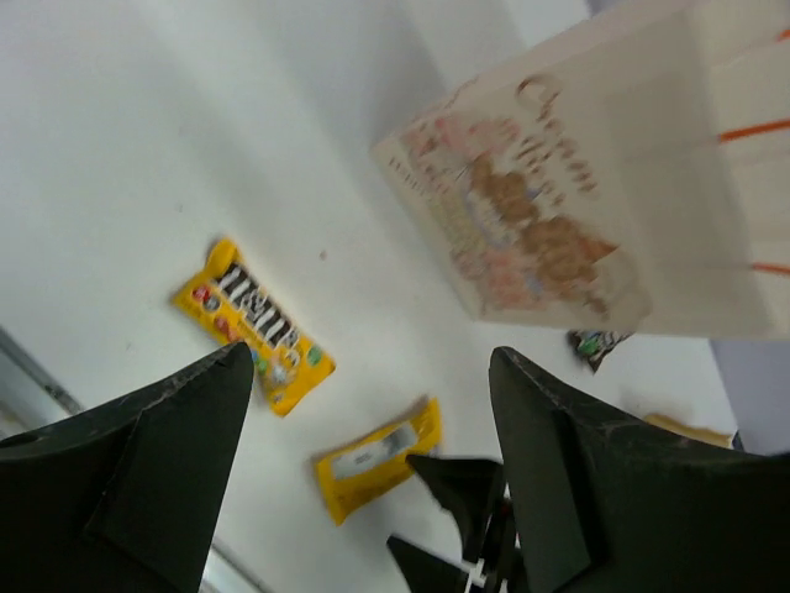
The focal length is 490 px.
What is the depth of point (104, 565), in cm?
7.6
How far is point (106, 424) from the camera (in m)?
0.09
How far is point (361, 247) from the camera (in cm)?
43.8
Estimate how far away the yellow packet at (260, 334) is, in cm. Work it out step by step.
Physical span ≈ 12.6 cm
Edges: (201, 271), (311, 388)
Apparent span = sqrt((311 - 201)^2 + (388 - 271)^2) = 161 px
Distance = focal length * physical span / apparent span = 490 * 12.6 / 161 = 38.3 cm
